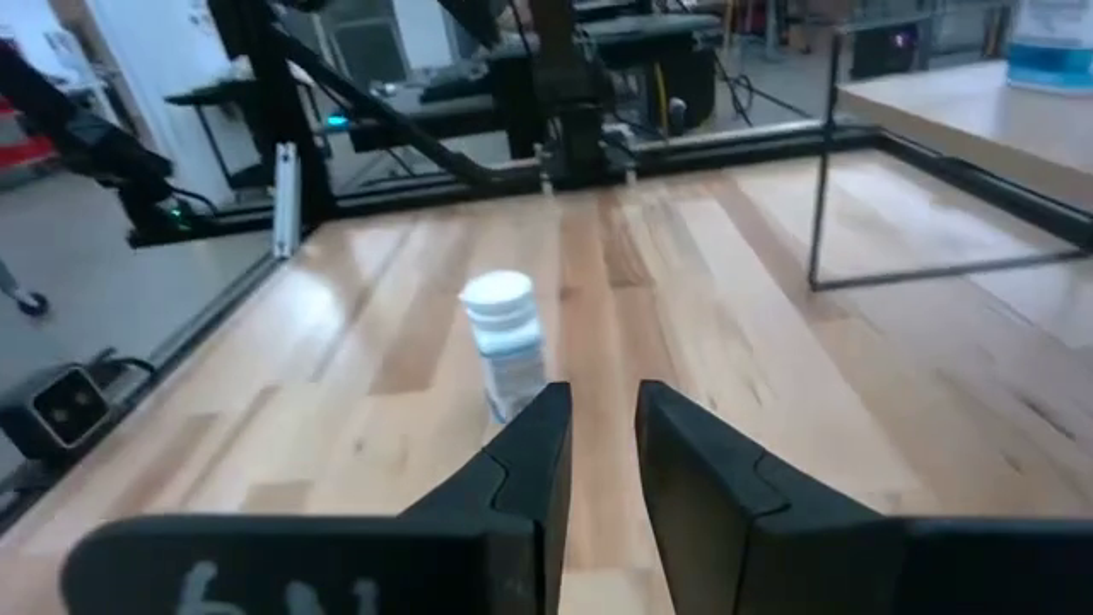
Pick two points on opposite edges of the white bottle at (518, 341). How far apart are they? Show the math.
Real span ≈ 3.6 cm
Edge pixels: (479, 352), (542, 335)
Span in the image = sqrt((542 - 479)^2 + (352 - 335)^2) = 65 px
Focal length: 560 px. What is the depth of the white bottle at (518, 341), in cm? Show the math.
Distance = focal length * real span / span in the image = 560 * 3.6 / 65 = 31.0 cm
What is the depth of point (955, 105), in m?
0.273
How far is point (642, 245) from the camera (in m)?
0.535
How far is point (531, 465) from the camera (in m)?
0.070
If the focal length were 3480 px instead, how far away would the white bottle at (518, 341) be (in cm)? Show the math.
Distance = focal length * real span / span in the image = 3480 * 3.6 / 65 = 192.7 cm
